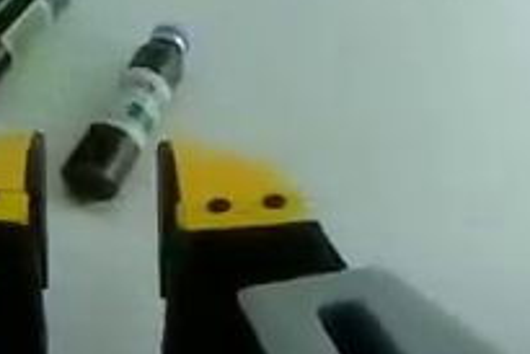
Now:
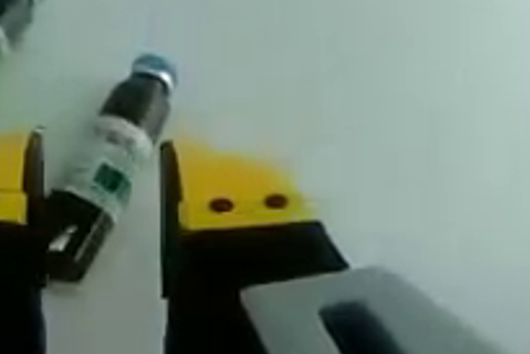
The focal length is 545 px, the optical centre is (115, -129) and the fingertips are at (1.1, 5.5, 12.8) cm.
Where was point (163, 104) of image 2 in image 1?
[182, 64]
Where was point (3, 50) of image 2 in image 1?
[48, 22]
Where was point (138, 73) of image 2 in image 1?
[160, 38]
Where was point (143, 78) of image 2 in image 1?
[164, 43]
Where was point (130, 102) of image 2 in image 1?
[155, 60]
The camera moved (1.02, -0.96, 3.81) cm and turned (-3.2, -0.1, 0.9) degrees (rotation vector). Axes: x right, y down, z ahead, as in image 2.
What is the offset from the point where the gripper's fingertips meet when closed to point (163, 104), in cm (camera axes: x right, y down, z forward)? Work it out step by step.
Match in image 1: (182, 64)
Lens distortion: noticeable, but triangulation still works here
Corrected for the turn = (182, 64) rotated by (3.2, 0.1, -0.9) degrees = (184, 29)
Parallax in y = 29 − 104 = -75 px
Pixels from centre = 29 − (-129) = 158 px
Depth = (focal length × move down − pixels from centre × move ahead) / parallax = (545 × (-0.96) − 158 × 3.81) / (-75) = (-523.2 − 601.98) / (-75) = -1125.18 / (-75) = 15.0 cm
Right of the camera ≈ 1.4 cm
Down from the camera ≈ 6.8 cm
Offset = (right, down, depth) − fingertips = (1.4, 6.8, 15.0) − (1.1, 5.5, 12.8) = (0.3, 1.3, 2.2) cm
Would the fingertips close on that exact spot? no
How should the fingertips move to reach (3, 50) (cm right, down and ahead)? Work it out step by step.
Match in image 1: (48, 22)
Lens distortion: too large to triangulate
Depth by eye ≈ 14.8 cm
Right of the camera ≈ -3.2 cm
Down from the camera ≈ 5.1 cm
Offset = (right, down, depth) − fingertips = (-3.2, 5.1, 14.8) − (1.1, 5.5, 12.8) = (-4.3, -0.4, 2.0) cm
Would the fingertips close on that exact spot? no
